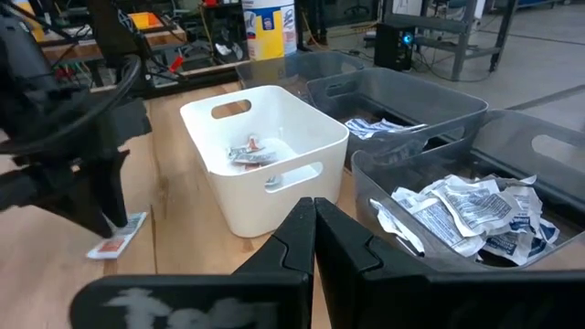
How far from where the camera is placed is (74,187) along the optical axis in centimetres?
24.0

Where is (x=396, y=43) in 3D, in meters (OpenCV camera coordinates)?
(1.210, -1.367, 3.396)

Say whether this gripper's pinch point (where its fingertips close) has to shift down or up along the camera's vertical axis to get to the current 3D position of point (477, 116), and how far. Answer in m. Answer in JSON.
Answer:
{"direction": "up", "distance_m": 0.064}

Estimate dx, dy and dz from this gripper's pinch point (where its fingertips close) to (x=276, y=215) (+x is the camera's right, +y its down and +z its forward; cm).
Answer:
(-2.4, 3.1, 16.8)

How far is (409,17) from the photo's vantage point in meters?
3.416

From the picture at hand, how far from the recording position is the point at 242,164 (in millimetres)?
394

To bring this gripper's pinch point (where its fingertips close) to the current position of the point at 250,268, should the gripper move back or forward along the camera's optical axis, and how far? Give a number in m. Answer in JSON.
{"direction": "back", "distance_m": 0.050}

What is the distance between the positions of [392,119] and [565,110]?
3123 millimetres

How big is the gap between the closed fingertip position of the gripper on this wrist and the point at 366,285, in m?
0.054

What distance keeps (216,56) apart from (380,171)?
345.1cm

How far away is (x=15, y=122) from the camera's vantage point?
0.223m

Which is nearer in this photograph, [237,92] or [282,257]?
[282,257]

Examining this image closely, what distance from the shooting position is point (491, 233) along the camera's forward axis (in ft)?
0.678

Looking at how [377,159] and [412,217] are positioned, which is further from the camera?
[377,159]

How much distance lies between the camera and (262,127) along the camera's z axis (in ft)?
1.411

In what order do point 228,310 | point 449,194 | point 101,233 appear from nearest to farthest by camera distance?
1. point 228,310
2. point 449,194
3. point 101,233

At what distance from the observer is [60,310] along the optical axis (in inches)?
9.13

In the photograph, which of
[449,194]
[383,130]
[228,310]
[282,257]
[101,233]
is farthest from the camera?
[383,130]

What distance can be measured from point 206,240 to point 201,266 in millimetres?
30

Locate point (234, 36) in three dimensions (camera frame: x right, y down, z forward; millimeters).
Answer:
(-695, -1551, 3637)

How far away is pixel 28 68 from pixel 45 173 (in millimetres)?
85

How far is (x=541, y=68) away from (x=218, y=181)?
4482 millimetres

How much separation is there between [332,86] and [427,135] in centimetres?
19.7

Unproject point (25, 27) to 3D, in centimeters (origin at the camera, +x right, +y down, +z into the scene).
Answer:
(-21.4, -10.8, 23.7)

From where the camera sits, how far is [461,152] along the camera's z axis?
32.0 centimetres

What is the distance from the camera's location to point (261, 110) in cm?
41.9

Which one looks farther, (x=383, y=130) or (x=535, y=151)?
(x=383, y=130)
